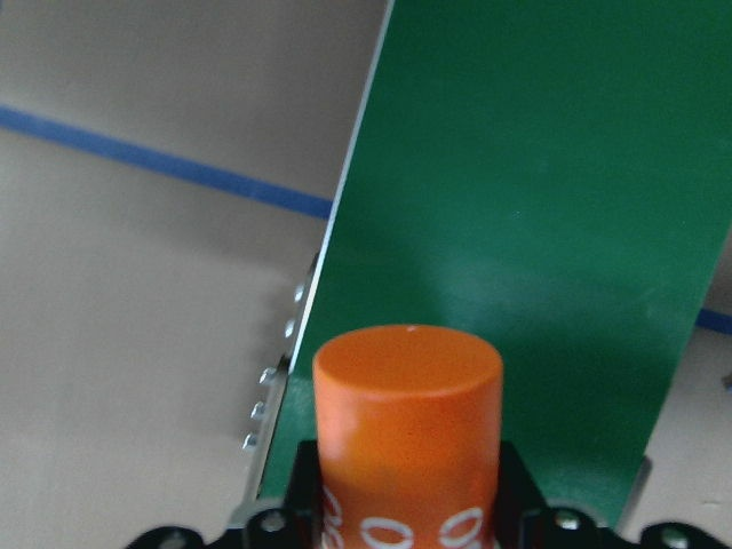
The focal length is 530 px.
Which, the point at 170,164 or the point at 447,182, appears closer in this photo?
the point at 447,182

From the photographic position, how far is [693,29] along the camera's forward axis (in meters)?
0.19

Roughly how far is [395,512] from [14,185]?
0.798ft

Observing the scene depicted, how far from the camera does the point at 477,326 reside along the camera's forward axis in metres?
0.20

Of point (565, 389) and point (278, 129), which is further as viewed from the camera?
point (278, 129)

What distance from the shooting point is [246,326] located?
10.76 inches

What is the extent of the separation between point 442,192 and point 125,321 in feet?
0.58

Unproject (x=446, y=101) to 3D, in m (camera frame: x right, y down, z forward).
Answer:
(0.027, -0.061, 0.187)

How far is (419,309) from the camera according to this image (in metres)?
0.20

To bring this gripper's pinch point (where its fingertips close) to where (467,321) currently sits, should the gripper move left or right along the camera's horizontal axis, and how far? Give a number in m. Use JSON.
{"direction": "right", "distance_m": 0.025}

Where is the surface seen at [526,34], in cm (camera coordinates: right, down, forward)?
(5.4, -8.4, 18.5)

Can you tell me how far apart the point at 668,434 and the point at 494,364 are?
22.6 cm

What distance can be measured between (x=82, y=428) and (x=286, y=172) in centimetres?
17.3

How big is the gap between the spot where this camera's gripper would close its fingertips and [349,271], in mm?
72

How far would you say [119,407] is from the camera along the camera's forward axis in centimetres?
27.7

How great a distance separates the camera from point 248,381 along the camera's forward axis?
27.9cm

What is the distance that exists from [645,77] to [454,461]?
155mm

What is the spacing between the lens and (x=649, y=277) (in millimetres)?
203

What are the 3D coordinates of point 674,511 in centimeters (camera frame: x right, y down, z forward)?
(17.7, 13.9, 30.8)

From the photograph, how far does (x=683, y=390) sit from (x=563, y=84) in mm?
200

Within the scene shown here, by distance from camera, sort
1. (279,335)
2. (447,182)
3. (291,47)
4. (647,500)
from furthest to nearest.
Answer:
(647,500) → (279,335) → (291,47) → (447,182)

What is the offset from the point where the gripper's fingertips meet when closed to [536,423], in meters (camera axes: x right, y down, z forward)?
(0.055, 0.002, 0.051)

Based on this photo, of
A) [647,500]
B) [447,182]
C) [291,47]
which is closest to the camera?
[447,182]

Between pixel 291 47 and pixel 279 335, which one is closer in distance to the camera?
pixel 291 47

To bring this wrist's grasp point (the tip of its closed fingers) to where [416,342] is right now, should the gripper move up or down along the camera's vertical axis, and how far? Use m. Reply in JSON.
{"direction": "up", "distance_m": 0.040}

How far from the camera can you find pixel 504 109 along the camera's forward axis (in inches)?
7.44

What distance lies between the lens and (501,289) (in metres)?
0.20
